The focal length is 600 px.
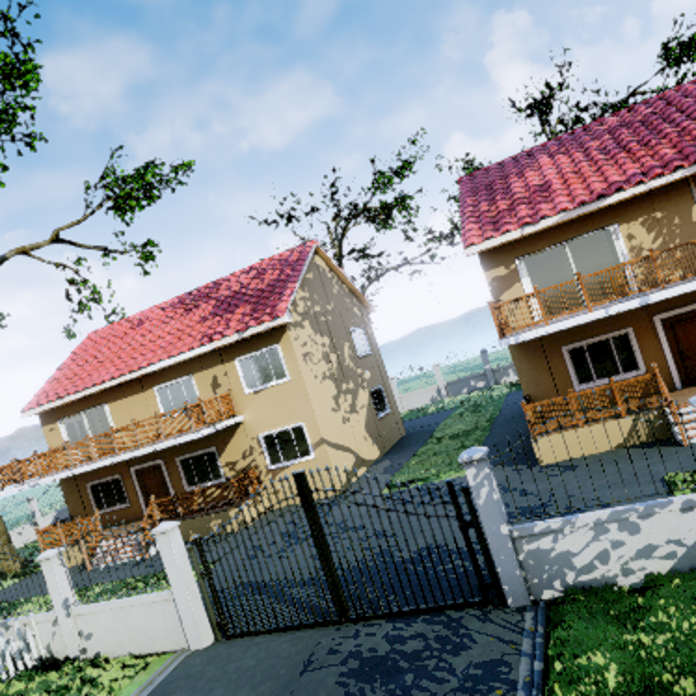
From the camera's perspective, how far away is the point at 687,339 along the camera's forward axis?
1762cm

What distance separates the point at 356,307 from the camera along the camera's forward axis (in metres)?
29.7

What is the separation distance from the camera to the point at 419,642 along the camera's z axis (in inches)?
363

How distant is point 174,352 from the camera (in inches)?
892

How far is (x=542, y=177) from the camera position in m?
20.3

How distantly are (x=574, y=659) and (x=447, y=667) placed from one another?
5.76 ft

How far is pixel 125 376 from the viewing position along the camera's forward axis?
23465 millimetres

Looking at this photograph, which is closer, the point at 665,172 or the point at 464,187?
the point at 665,172

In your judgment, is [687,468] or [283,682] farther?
[687,468]

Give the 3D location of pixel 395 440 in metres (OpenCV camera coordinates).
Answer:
(2.23, 4.52, 29.02)

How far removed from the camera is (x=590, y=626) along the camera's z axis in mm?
8062

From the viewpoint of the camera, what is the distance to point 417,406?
39650mm

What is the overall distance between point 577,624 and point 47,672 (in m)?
11.1

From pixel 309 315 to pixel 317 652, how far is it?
1548cm

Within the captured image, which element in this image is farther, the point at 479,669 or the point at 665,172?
the point at 665,172

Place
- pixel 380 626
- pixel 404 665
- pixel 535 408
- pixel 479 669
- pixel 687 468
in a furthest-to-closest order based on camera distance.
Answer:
pixel 535 408, pixel 687 468, pixel 380 626, pixel 404 665, pixel 479 669

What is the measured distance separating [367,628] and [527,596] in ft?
9.10

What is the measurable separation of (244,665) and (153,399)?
15.4m

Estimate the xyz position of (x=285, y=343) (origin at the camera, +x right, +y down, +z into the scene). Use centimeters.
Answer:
(-234, -14, 2172)

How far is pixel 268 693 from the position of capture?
903 cm

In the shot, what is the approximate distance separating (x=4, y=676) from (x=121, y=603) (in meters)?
2.97

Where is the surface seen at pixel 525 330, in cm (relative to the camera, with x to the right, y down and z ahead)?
(501, -48, 1722)

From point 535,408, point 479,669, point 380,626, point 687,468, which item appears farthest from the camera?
point 535,408
